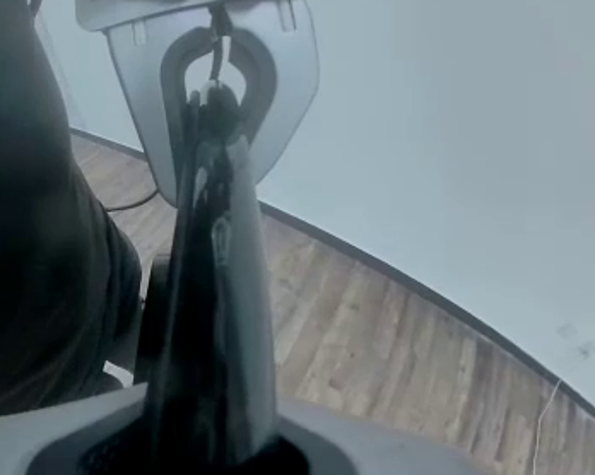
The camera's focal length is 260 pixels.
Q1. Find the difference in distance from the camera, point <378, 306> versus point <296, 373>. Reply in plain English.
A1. Depth-wise, point <378, 306> exceeds point <296, 373> by 25 cm.

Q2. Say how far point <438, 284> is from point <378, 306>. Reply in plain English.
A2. Between point <438, 284> and point <378, 306>, the distance is 31 cm.

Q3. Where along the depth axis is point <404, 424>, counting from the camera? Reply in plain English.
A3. The photo places point <404, 424> at a depth of 94 cm.

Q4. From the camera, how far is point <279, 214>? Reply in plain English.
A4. The distance from the camera to point <279, 214> is 133 cm.

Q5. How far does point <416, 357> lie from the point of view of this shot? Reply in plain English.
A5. The z-distance from the camera to point <416, 357> is 112 cm.

